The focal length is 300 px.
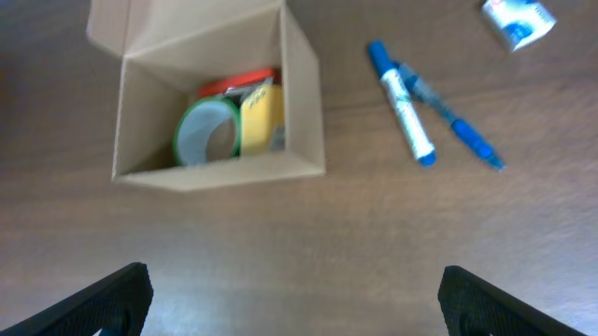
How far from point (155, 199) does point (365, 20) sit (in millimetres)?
346

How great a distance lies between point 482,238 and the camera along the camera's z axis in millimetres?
263

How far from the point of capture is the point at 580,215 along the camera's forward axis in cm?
24.2

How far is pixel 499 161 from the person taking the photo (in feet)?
0.865

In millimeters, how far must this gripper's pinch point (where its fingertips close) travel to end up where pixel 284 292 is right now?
244

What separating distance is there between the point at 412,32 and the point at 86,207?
0.501 meters

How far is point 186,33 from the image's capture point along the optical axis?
29.8 centimetres

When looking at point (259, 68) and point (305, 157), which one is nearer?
point (305, 157)

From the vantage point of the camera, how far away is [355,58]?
0.337m

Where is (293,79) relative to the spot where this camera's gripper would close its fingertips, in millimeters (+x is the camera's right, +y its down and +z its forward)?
(-2, -111, 169)

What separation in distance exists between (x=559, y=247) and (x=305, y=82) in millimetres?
258

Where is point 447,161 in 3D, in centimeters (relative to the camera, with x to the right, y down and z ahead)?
(14.2, -0.6, 28.5)

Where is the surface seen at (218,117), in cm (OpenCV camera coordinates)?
(-9.3, -6.0, 36.3)

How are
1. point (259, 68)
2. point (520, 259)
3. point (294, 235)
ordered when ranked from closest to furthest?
1. point (520, 259)
2. point (294, 235)
3. point (259, 68)

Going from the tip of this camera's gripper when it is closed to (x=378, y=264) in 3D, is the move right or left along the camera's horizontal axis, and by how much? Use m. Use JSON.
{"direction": "right", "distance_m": 0.079}

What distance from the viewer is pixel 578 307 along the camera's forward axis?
9.15 inches

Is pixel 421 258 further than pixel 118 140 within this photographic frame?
No

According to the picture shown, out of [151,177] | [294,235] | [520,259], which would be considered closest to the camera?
[520,259]

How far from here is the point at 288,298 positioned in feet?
1.036

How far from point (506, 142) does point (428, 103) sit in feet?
0.251

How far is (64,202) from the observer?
472 mm

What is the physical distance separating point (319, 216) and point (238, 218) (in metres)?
0.098

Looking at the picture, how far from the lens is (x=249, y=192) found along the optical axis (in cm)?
35.4

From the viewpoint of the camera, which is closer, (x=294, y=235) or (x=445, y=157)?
(x=445, y=157)

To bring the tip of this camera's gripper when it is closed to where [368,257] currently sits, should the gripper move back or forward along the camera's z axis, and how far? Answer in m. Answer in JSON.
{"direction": "forward", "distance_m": 0.200}

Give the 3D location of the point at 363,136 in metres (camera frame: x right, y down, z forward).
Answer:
(0.071, -0.032, 0.318)

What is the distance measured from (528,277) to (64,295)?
566 mm
